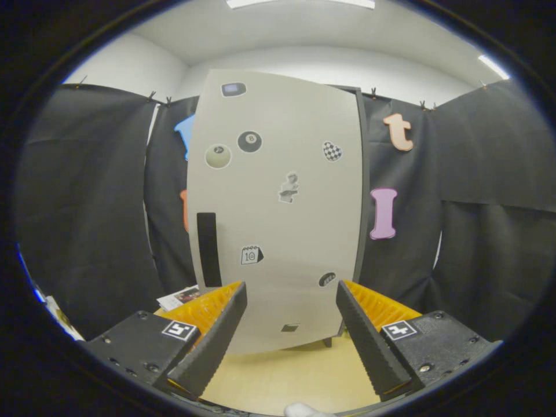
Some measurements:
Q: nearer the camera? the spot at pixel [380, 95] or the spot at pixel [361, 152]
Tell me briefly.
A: The spot at pixel [361, 152], I think.
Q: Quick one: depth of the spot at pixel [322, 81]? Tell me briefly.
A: About 920 millimetres.
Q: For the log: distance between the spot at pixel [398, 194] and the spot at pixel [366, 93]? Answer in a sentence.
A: It comes to 776 millimetres.
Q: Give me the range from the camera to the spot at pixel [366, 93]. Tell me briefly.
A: Looks like 868 millimetres.
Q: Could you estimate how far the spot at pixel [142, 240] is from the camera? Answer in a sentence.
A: I'd say 939 millimetres.
